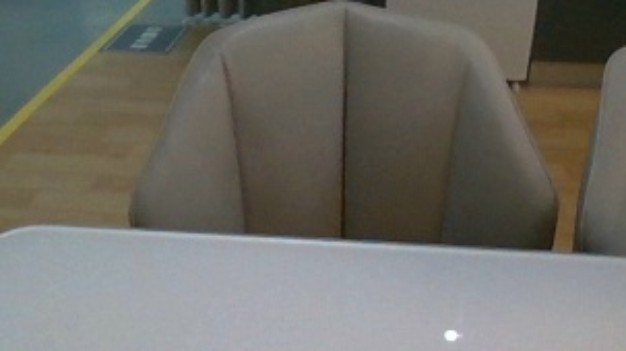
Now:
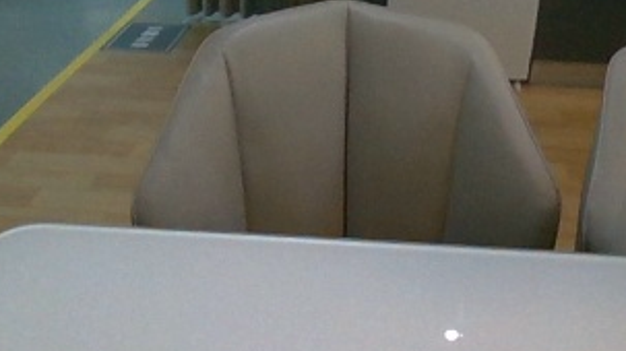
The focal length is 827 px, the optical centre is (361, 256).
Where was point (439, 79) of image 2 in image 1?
[436, 80]
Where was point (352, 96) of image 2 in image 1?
[349, 97]
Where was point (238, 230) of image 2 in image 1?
[236, 231]
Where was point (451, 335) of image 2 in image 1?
[450, 336]
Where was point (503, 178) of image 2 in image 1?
[500, 179]
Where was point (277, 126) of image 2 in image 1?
[275, 128]
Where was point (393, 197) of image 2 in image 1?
[391, 198]
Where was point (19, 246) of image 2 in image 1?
[17, 248]
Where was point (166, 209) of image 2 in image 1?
[164, 210]
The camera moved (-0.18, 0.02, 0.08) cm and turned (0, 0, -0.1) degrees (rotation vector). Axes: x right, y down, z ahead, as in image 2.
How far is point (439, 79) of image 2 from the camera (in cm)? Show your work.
Same point in image 1: (436, 80)
Lens distortion: small
With the camera's turn undone = (436, 80) rotated by (0, 0, 0.1) degrees = (436, 80)
Shift in x = 436 - 439 = -3 px, too small to triangulate
Depth by eye ≈ 92.4 cm
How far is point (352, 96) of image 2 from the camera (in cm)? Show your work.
Same point in image 1: (349, 97)
Lens distortion: small
With the camera's turn undone = (349, 97) rotated by (0, 0, 0.1) degrees = (349, 97)
Shift in x = 349 - 352 = -3 px, too small to triangulate
Depth by eye ≈ 95.1 cm
